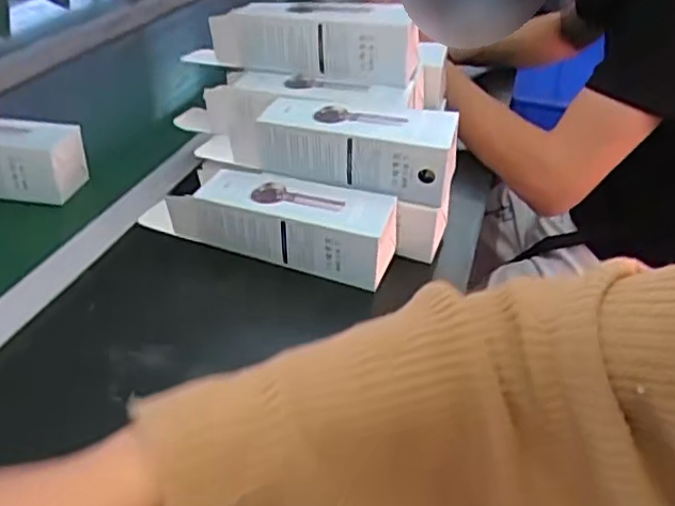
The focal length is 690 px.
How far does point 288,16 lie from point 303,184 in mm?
167

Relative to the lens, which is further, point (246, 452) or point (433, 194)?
point (433, 194)

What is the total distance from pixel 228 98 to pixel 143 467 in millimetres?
455

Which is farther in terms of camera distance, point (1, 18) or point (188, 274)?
point (1, 18)

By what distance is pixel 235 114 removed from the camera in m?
0.709

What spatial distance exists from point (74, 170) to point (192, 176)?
11.4 cm

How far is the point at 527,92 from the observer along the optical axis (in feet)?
3.684

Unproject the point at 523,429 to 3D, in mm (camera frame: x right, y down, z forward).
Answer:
(91, 86, 338)

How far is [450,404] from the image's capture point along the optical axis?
336 millimetres

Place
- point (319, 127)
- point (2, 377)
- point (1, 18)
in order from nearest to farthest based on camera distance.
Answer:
point (2, 377) → point (319, 127) → point (1, 18)

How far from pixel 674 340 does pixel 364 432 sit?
0.142m

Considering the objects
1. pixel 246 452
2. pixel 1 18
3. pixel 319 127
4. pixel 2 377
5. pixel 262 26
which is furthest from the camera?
pixel 1 18

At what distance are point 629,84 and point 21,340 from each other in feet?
2.131

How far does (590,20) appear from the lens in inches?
48.30

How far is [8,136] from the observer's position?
64.2 cm

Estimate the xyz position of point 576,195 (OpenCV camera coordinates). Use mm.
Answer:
(267, -64, 778)

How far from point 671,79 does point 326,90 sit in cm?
39.0

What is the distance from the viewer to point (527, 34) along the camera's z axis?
115.5cm

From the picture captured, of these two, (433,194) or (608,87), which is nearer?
(433,194)

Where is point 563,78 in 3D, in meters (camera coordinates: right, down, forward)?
(0.368, -0.285, 1.132)

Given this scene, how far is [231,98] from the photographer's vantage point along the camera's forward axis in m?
0.674

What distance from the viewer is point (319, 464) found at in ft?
1.057

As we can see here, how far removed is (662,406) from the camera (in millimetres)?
293
